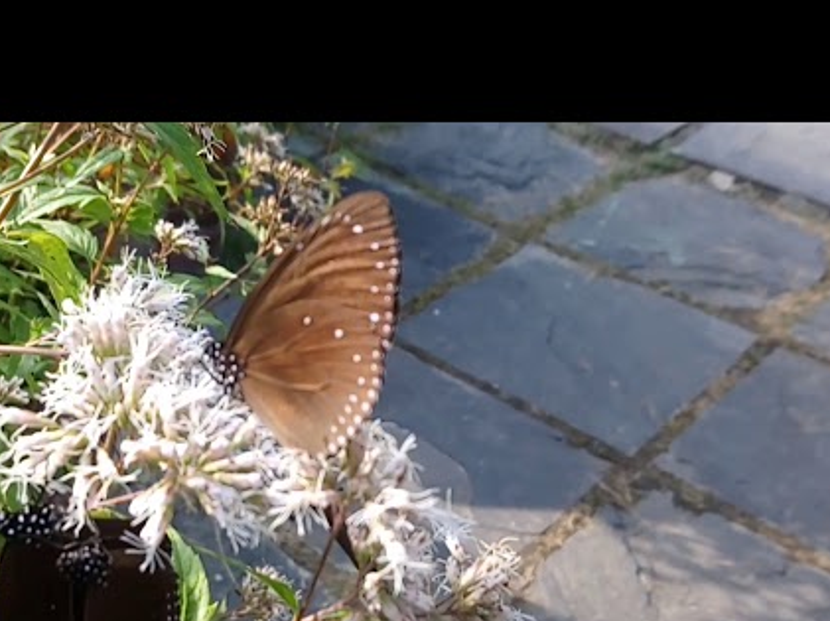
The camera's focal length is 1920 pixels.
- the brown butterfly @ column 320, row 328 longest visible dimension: 4.8 cm
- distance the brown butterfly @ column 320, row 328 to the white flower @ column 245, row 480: 4.7 cm
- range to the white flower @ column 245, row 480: 32.1 cm
